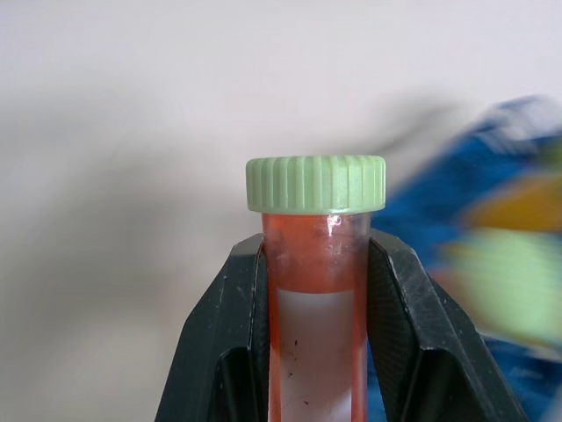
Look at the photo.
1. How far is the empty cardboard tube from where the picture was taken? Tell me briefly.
I can't answer that: there isn't an empty cardboard tube in the photo.
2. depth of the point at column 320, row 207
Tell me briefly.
The camera is separated from the point at column 320, row 207 by 0.07m.
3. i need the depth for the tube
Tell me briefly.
In camera coordinates, the tube has a depth of 0.08m.
